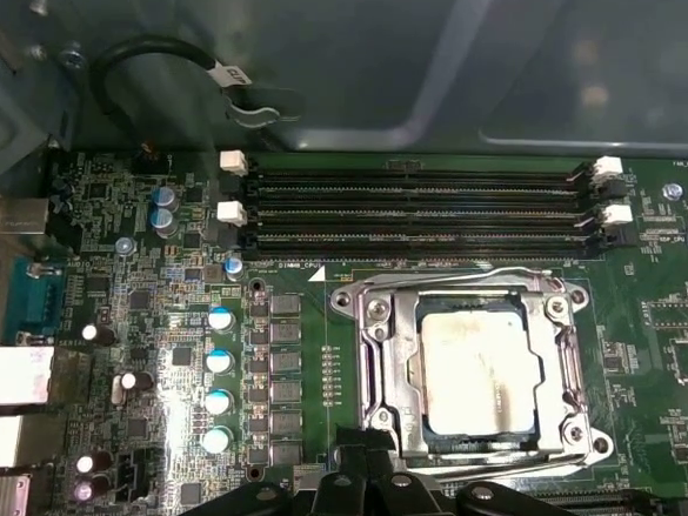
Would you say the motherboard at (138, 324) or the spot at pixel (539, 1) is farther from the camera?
The motherboard at (138, 324)
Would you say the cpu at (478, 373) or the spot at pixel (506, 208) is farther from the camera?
The spot at pixel (506, 208)
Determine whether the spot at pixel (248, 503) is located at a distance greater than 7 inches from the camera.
Nope
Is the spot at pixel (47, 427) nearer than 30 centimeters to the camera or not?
Yep
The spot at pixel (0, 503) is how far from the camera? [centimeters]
Approx. 13.5 centimeters
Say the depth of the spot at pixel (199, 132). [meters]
Approx. 0.181 meters
